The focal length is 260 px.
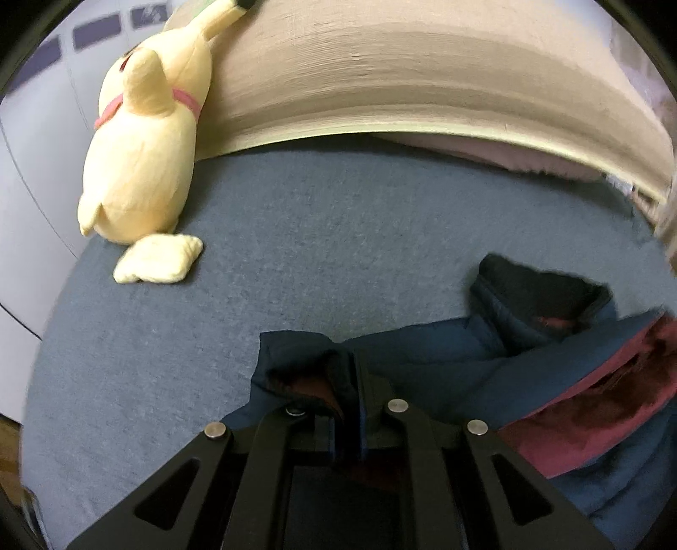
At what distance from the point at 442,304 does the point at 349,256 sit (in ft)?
0.30

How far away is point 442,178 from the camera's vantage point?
30.9 centimetres

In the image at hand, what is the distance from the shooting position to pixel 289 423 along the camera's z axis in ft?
0.23

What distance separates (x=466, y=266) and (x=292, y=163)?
258 millimetres

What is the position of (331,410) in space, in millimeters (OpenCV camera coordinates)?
(-2, 38, 75)

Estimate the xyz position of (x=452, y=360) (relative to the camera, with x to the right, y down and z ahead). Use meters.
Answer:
(0.073, 0.045, 0.151)

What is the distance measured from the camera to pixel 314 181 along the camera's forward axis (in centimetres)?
29.3

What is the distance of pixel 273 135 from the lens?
1.055 ft

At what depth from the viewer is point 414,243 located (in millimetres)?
237

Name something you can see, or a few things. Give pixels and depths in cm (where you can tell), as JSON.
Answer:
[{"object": "tan headboard", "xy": [423, 76], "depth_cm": 22.3}, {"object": "grey-blue bedsheet", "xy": [296, 237], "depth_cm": 23.9}, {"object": "yellow plush toy", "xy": [144, 140], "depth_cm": 16.0}, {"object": "metal snap", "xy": [295, 411], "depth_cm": 7.5}, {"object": "jacket", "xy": [487, 360]}]

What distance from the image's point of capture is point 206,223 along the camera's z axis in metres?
0.26

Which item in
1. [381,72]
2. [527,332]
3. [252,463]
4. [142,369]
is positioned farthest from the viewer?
[381,72]

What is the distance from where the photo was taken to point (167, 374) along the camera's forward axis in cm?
16.0

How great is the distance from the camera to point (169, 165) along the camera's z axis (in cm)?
19.0

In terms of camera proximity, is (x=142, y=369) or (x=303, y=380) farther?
(x=142, y=369)

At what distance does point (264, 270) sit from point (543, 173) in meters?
0.54

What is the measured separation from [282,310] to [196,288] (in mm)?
84
